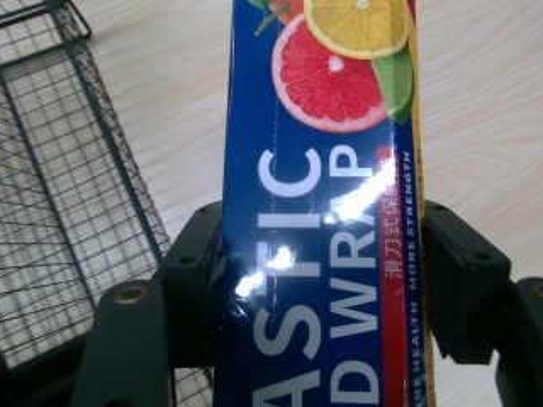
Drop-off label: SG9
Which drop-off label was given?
The drop-off label is SG9.
Is the long blue plastic wrap box @ [321, 212] less than 0.03 metres away from where the picture was taken?
No.
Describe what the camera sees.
A black gripper holds a blue box with fruit pictures and white lettering over a light wood-grain surface, with a black wire basket on the left.
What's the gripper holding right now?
a blue box of plastic wrap
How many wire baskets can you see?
one
